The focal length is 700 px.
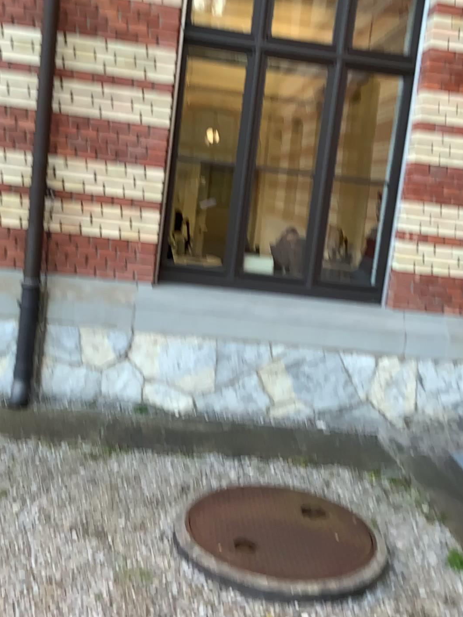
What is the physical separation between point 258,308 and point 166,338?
0.66 m

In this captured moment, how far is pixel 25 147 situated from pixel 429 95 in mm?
2771

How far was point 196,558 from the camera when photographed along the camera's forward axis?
2983 mm

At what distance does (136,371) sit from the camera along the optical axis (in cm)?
477

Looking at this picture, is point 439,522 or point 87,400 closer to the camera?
point 439,522

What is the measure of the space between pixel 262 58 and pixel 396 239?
1591mm

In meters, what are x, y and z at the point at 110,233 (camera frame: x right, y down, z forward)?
(-0.81, -0.51, 4.70)

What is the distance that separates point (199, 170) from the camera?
493cm

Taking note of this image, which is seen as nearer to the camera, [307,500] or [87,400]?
[307,500]

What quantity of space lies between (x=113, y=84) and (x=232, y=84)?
838 mm

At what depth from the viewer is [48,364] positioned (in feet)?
15.4

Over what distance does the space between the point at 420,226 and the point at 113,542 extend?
9.78ft

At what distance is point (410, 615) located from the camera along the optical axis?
2.81 metres

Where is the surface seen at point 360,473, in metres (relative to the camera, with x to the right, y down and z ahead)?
(0.76, 0.97, 4.16)

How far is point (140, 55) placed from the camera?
14.8ft

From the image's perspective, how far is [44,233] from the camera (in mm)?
4640

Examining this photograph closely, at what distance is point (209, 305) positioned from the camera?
15.6 feet

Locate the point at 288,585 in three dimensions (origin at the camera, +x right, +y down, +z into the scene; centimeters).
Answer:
(23, 110, 284)

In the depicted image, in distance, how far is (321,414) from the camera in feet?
16.1

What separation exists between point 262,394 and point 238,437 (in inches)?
17.1

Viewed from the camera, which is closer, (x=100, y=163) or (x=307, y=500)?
(x=307, y=500)
